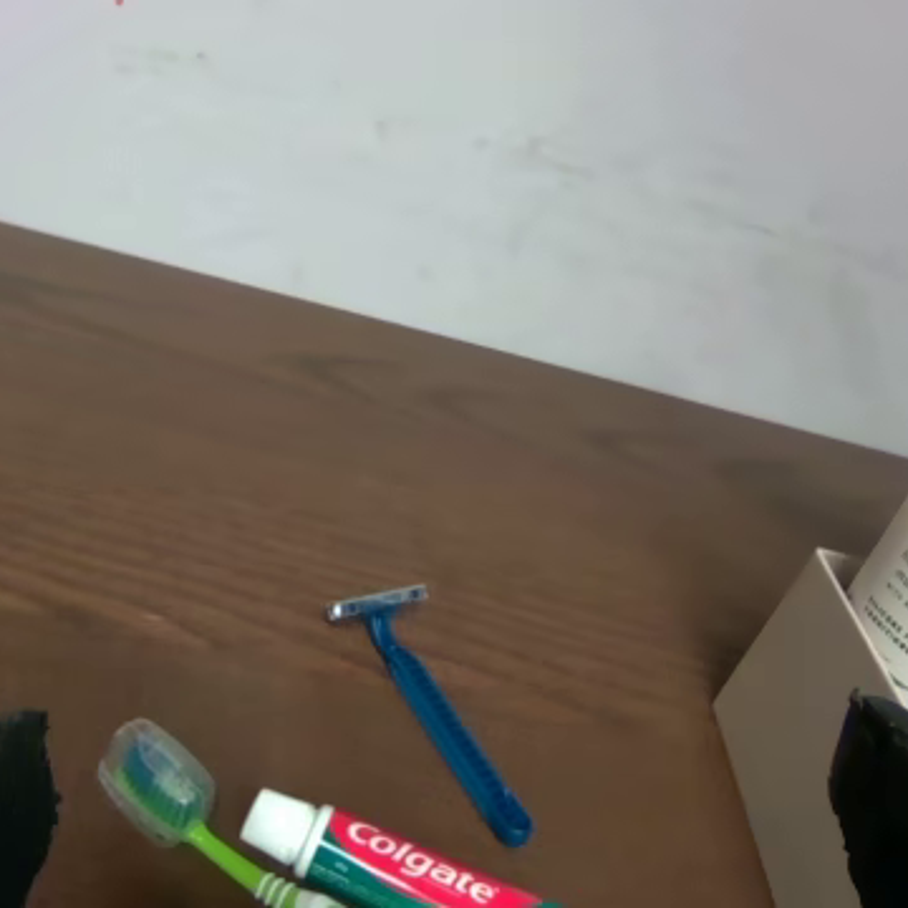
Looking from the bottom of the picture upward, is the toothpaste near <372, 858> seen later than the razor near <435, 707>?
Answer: no
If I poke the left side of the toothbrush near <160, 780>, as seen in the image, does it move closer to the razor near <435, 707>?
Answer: yes
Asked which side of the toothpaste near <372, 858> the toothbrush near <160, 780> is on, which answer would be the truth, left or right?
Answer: left
